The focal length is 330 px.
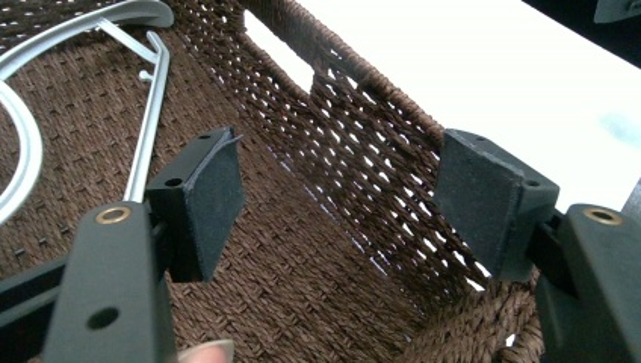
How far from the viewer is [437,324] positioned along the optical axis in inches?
7.19

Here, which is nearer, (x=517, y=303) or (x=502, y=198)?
(x=502, y=198)

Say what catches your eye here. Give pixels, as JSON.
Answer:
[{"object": "hanger", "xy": [147, 114]}]

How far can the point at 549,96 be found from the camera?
399mm

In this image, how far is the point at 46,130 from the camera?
0.233m

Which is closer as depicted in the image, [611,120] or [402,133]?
[402,133]

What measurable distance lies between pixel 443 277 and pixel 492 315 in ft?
0.174

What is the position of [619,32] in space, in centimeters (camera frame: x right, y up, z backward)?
(44.8, 22.2, -48.7)

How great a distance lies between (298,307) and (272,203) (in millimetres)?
74

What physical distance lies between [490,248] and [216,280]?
0.160 metres

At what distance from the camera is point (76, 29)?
261 millimetres

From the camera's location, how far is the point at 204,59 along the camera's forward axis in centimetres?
29.5

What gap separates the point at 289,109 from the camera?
22.6cm

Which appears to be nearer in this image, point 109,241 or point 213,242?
point 109,241

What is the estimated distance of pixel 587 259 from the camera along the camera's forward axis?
2.39 inches

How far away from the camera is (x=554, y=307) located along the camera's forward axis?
7.0 centimetres

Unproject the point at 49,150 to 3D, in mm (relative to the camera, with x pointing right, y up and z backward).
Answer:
(-187, 21, -224)

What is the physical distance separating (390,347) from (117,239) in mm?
179
